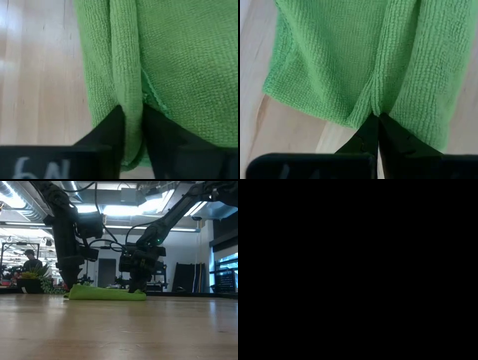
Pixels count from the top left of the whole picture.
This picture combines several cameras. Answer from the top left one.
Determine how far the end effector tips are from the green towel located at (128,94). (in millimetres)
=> 18 mm.
